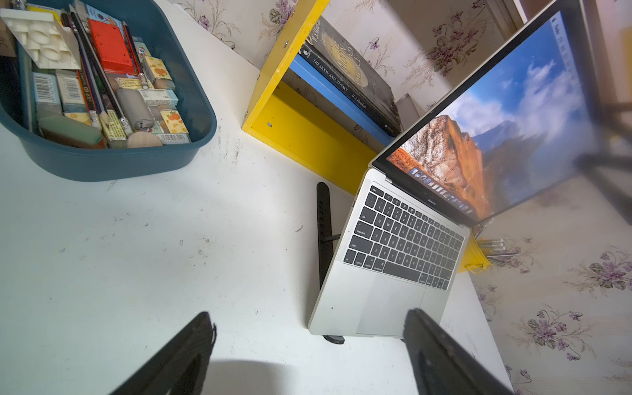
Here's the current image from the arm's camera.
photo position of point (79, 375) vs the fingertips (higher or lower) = lower
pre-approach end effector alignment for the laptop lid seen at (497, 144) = 223 millimetres right / 18 millimetres up
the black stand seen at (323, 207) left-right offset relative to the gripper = 21 millimetres right
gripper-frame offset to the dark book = 24 millimetres right / 118 millimetres up / 330 millimetres forward
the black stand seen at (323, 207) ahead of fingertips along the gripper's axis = 295 millimetres
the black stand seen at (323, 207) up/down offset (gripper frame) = 118 millimetres down
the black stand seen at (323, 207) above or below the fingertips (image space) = above
